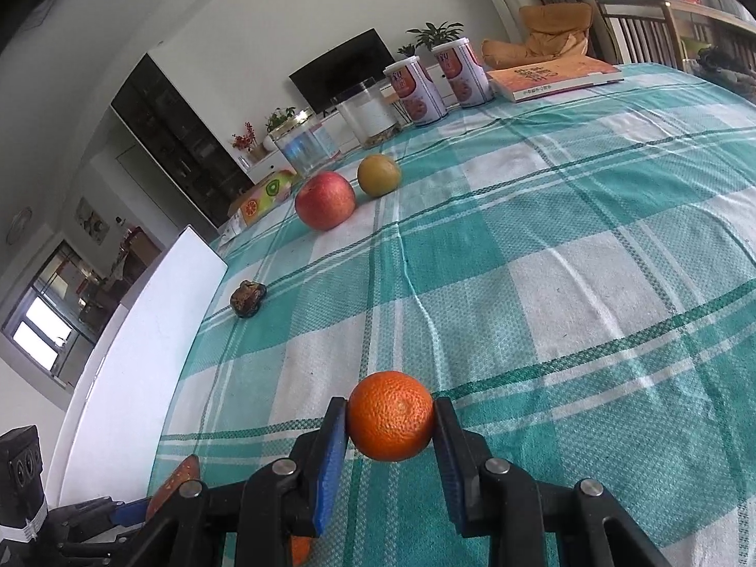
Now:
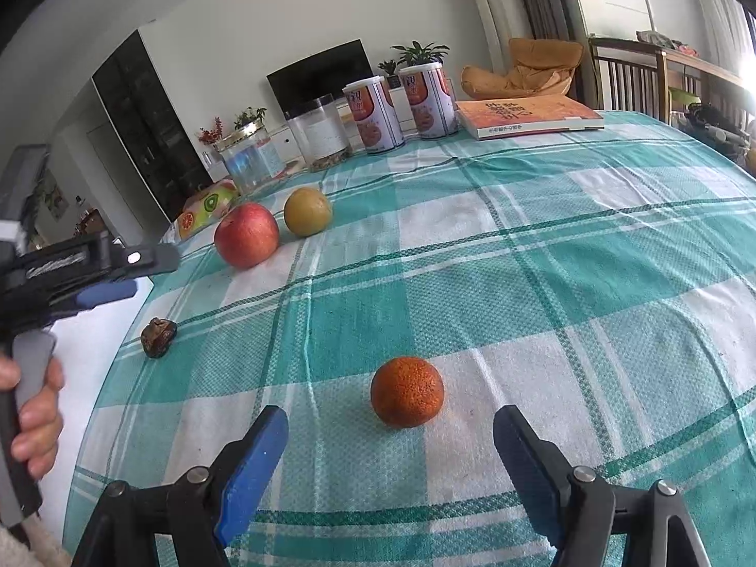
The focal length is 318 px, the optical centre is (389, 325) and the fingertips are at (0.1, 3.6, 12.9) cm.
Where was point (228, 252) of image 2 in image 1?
[310, 216]
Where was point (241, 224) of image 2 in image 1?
[321, 189]
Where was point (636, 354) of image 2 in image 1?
[678, 242]
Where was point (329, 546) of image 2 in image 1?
[457, 415]
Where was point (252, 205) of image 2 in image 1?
[328, 173]
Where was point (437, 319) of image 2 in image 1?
[516, 233]
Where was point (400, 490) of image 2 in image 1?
[513, 355]
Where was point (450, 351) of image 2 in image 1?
[532, 252]
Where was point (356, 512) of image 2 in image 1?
[478, 380]
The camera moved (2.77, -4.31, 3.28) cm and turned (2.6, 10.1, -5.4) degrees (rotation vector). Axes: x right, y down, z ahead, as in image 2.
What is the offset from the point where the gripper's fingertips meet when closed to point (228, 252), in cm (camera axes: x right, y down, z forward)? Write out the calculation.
Match in image 1: (310, 216)
Lens distortion: noticeable, but triangulation still works here
Corrected for the turn = (310, 216) rotated by (-2.6, -10.1, 5.4) degrees = (260, 216)
Disparity in y = 216 - 252 = -36 px
Pixels from centre = 216 - 325 = -109 px
Depth = (focal length * move down - pixels from centre * move ahead) / disparity = (318 * (-4.31) - (-109) * 3.28) / (-36) = (-1370.58 - (-357.52)) / (-36) = -1013.06 / (-36) = 28.1 cm
Right of the camera ~ -16.0 cm
Down from the camera ~ -7.2 cm
Offset = (right, down, depth) - fingertips = (-16.0, -7.2, 28.1) - (0.1, 3.6, 12.9) = (-16.1, -10.8, 15.2) cm
If I closed now, would that point be between the fingertips? no
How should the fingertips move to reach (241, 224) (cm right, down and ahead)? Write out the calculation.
Match in image 1: (321, 189)
Lens distortion: too large to triangulate
Depth ~ 26.3 cm
Right of the camera ~ -13.8 cm
Down from the camera ~ -9.3 cm
Offset = (right, down, depth) - fingertips = (-13.8, -9.3, 26.3) - (0.1, 3.6, 12.9) = (-13.9, -12.9, 13.4) cm
If I closed now, would that point be between the fingertips? no
